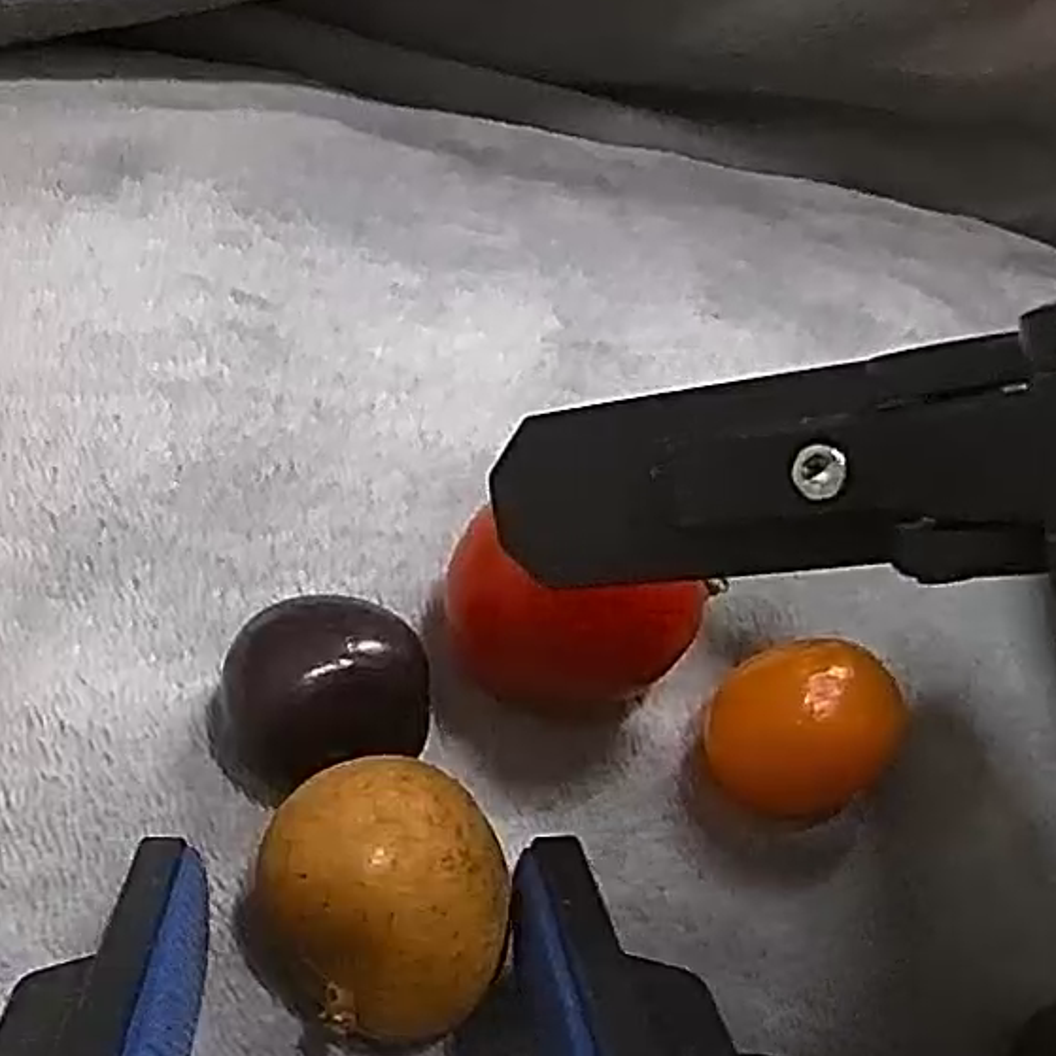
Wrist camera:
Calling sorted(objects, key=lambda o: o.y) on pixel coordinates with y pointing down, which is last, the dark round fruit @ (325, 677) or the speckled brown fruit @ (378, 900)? the speckled brown fruit
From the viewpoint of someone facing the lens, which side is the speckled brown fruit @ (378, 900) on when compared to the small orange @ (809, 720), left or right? right
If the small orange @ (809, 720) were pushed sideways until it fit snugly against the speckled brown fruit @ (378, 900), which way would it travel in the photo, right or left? left
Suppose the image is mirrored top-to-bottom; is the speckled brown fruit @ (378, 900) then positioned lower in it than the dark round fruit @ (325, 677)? no
